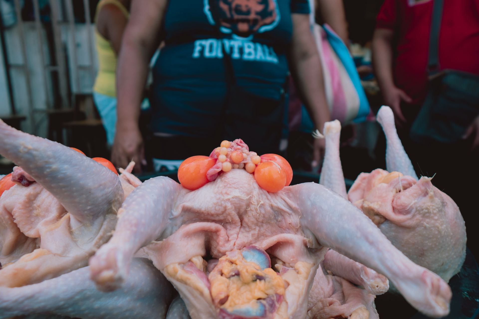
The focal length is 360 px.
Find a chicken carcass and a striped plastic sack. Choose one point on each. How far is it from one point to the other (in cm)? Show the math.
Chicken carcass: at (404, 205), depth ≈ 49.8 cm
Striped plastic sack: at (335, 84), depth ≈ 105.4 cm
Difference across the image ≈ 28.6 cm
Depth difference = 105.4 − 49.8 = 55.6 cm
Distance = √(difference across the image² + depth difference²) = √(28.6² + 55.6²) = 62.5 cm
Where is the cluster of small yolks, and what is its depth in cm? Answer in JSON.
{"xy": [236, 159], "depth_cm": 47.2}
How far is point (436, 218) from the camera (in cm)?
48.7
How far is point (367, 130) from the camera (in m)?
1.178
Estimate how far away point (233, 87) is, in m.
0.846
